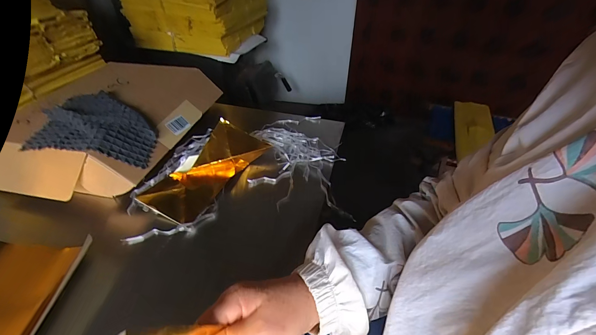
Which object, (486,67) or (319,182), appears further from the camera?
(486,67)

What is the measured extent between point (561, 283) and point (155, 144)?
54.5cm

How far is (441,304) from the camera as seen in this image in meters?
0.197

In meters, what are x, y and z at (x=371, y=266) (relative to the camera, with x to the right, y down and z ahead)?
(0.068, 0.091, 0.260)

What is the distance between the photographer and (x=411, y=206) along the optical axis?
0.304 meters

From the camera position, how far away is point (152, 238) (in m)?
0.438

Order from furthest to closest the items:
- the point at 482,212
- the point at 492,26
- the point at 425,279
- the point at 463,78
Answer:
1. the point at 463,78
2. the point at 492,26
3. the point at 425,279
4. the point at 482,212

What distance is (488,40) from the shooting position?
1.126 metres

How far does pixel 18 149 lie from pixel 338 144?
21.86 inches

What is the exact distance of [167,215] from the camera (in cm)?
46.0

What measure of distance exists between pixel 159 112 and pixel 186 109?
0.951 feet

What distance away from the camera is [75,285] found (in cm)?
38.1

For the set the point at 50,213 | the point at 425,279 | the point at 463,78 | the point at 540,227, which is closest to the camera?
the point at 540,227

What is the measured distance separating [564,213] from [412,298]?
0.363 feet

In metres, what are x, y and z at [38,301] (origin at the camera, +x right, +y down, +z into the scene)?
(-0.338, 0.174, 0.368)

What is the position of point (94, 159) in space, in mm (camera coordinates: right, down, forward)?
(-315, -13, 438)

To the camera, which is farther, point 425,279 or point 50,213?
point 50,213

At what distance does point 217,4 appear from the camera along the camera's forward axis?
0.840 metres

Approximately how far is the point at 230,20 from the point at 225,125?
563mm

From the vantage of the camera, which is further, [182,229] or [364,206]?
[364,206]

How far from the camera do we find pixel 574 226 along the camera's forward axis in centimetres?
14.9

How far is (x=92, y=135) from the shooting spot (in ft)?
1.490

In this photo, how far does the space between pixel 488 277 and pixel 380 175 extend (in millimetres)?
1069
